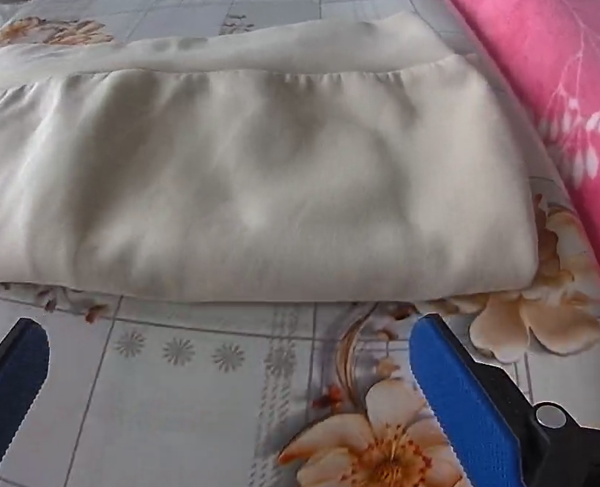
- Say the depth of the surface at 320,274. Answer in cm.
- 20.5 cm
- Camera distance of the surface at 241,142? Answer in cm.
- 24.7 cm
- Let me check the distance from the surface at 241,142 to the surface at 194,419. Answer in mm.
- 150 mm
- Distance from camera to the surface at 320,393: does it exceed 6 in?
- yes
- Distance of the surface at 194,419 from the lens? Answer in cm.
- 18.5 cm
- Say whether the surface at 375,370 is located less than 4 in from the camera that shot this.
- no
